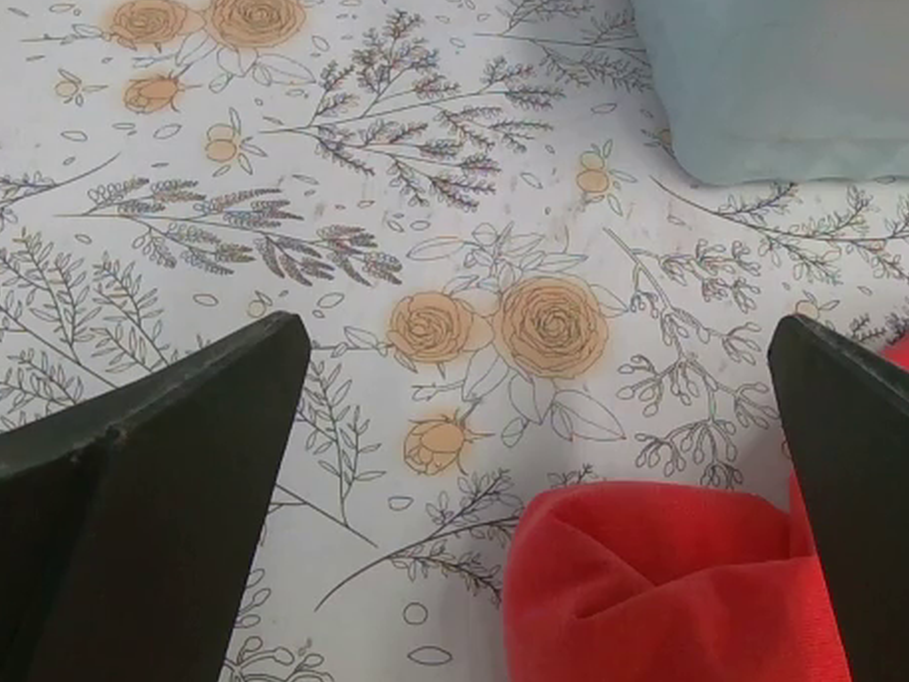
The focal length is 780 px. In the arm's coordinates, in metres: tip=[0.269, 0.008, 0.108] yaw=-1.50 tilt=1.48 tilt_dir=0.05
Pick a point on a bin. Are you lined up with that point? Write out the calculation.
Bin: pixel (844, 22)
Spot straight below the gripper: (492, 485)
Error right in the image ~ 0.088 m
Error up in the image ~ 0.104 m
Image right, in the arm's axes = (cos(yaw), sin(yaw)) = (cos(-1.50), sin(-1.50)) = (0.071, -0.997)
Image up, in the arm's axes = (-sin(yaw), cos(yaw)) = (0.997, 0.071)
Move = error right * image right + error up * image up = 0.088 * (0.071, -0.997) + 0.104 * (0.997, 0.071) = (0.110, -0.080) m
Goal = tip + move = (0.269, 0.008) + (0.110, -0.080) = (0.379, -0.072) m
Distance to move = sqrt(0.110**2 + (-0.080)**2) = 0.136 m
Lined up (within 0.02 m)? 0.136 >= 0.02, so no
